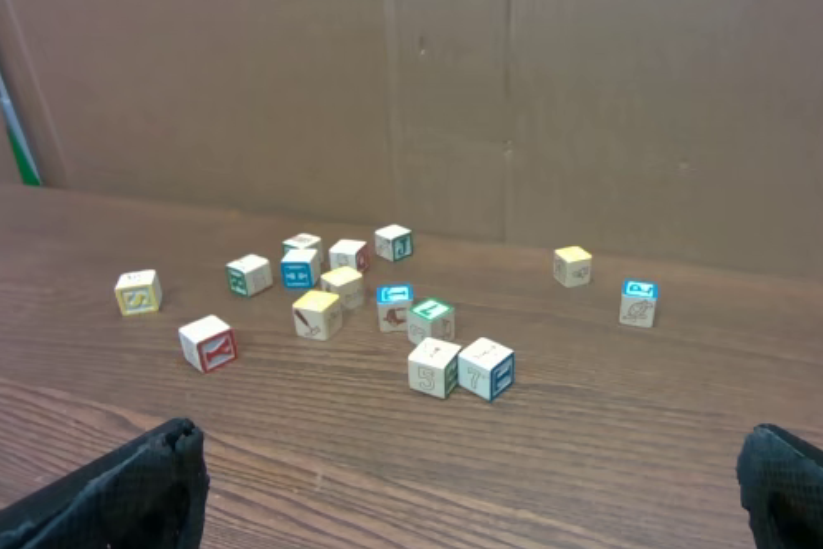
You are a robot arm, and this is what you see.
If a sideways scanning beam hits the white printed cube at (432, 359) after the butterfly cube at (209, 336), is it travelling toward the left or right? -> right
From the camera's view, does putting your hand on the right side of the white printed cube at (432, 359) and pushing move the white printed cube at (432, 359) toward the butterfly cube at (209, 336)? -> yes
